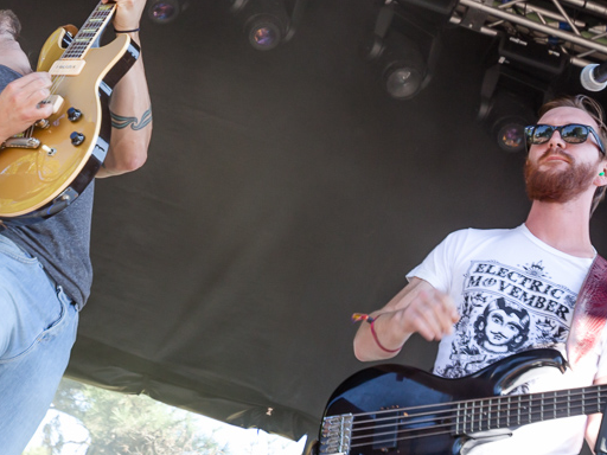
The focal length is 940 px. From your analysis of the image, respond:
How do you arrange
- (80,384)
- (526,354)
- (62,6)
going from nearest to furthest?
1. (526,354)
2. (62,6)
3. (80,384)

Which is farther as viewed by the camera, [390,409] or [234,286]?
[234,286]

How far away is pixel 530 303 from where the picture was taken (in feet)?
9.09

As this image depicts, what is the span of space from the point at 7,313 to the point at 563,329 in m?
1.56

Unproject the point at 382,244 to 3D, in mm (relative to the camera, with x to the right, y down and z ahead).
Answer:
(523, 115, 6278)

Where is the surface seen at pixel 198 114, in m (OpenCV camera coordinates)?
(-0.70, -0.75, 6.21)

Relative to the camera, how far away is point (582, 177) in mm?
3030

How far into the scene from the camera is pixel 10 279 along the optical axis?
2147mm

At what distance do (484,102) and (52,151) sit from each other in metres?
3.79

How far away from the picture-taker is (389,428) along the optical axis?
8.83 feet

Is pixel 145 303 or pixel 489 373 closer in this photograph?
pixel 489 373

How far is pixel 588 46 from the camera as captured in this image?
5615 mm

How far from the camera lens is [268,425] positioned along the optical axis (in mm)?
6347

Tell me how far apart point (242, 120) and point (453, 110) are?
1390 millimetres

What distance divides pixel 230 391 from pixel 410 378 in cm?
375

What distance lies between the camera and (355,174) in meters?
6.26

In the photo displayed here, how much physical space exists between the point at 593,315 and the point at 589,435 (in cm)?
34

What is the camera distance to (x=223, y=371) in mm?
6334

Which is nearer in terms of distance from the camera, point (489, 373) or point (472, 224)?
point (489, 373)

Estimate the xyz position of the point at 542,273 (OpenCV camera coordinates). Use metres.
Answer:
(0.72, 0.14, 2.84)

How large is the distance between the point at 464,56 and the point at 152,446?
413 centimetres

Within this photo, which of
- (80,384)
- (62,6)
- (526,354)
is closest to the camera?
(526,354)

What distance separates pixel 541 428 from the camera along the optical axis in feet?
8.35
